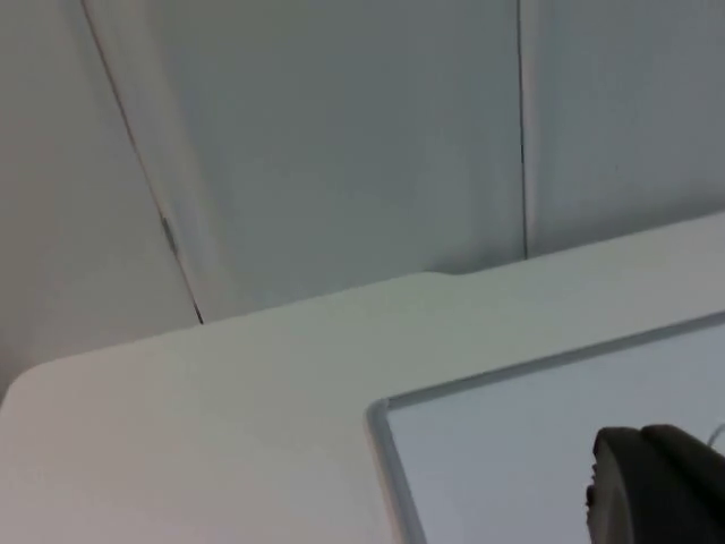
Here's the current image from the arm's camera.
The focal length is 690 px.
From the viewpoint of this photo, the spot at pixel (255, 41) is 661 mm away.
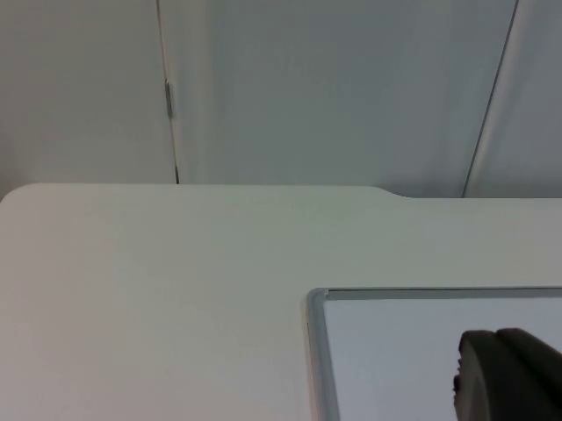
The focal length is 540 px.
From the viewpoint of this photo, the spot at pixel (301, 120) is 693 mm away.
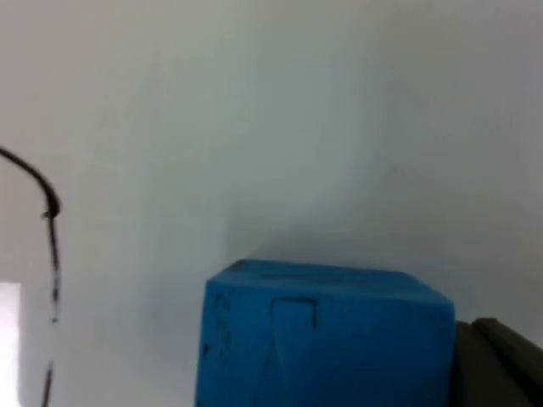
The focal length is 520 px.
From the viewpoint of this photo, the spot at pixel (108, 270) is 159 mm away.
